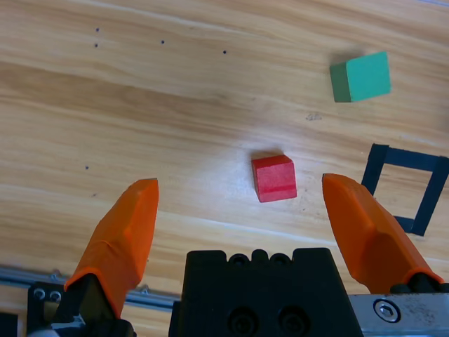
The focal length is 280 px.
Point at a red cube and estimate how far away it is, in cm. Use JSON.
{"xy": [273, 177], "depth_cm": 28.7}
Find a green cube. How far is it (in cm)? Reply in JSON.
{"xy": [361, 76], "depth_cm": 26.5}
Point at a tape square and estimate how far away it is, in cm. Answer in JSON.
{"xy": [407, 188], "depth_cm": 33.5}
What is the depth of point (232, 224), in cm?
34.3
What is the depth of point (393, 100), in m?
0.310
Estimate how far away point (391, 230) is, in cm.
9.3
